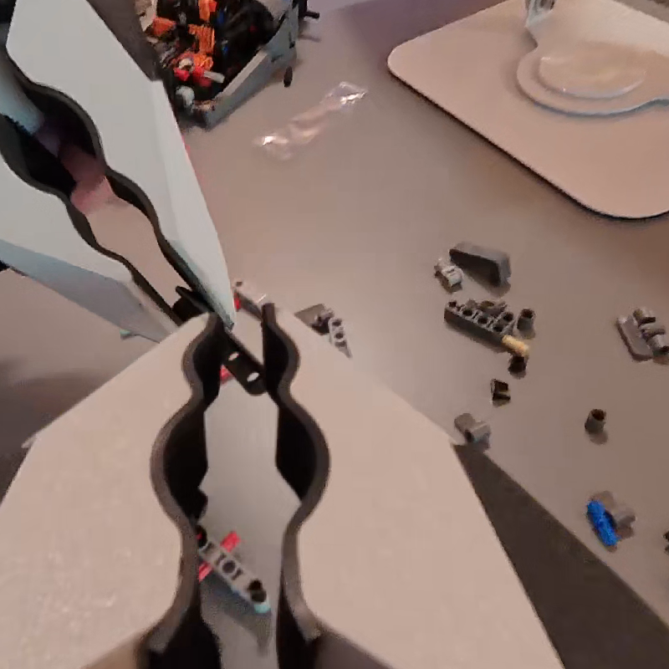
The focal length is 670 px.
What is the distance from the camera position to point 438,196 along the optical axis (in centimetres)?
39.9

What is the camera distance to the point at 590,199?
38.7 cm

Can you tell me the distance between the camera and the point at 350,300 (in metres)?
0.35

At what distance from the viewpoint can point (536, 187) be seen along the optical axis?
0.40m

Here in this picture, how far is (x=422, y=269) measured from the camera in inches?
14.19

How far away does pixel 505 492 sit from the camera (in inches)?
3.56
